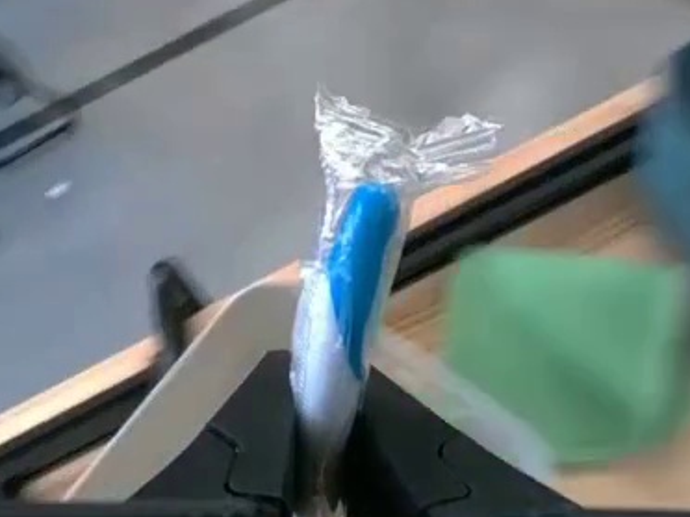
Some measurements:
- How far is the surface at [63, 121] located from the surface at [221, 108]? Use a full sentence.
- Going straight from the surface at [63, 121] to the surface at [221, 108] covers 0.45 m.
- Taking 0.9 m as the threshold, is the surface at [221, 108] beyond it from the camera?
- yes
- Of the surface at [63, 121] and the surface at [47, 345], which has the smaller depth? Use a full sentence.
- In this photo, of the surface at [63, 121] and the surface at [47, 345], the one closer to the camera is the surface at [47, 345].
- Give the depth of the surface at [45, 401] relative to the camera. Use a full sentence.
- The estimated depth of the surface at [45, 401] from the camera is 0.31 m.
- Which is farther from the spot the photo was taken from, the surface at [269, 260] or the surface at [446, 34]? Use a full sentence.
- Of the surface at [269, 260] and the surface at [446, 34], the one farther from the camera is the surface at [446, 34].
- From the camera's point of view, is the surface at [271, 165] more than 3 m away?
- no
